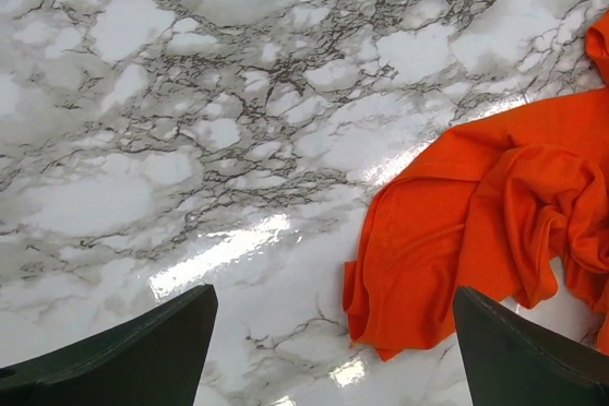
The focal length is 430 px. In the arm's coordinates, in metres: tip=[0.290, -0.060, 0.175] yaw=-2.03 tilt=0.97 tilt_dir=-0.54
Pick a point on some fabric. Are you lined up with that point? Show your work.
Fabric: at (583, 179)
Spot straight below the gripper: (315, 288)
Error right in the picture ≈ 0.184 m
Error up in the picture ≈ 0.077 m
Picture right, in the arm's axes = (cos(yaw), sin(yaw)) = (cos(-2.03), sin(-2.03)) = (-0.443, -0.896)
Picture up, in the arm's axes = (-sin(yaw), cos(yaw)) = (0.896, -0.443)
Move = error right × picture right + error up × picture up = 0.184 × (-0.443, -0.896) + 0.077 × (0.896, -0.443) = (-0.013, -0.199) m
New position = tip + move = (0.290, -0.060) + (-0.013, -0.199) = (0.277, -0.259) m
Length of the move = √((-0.013)² + (-0.199)²) = 0.199 m
Lined up (within 0.02 m)? 0.199 ≥ 0.02, so no
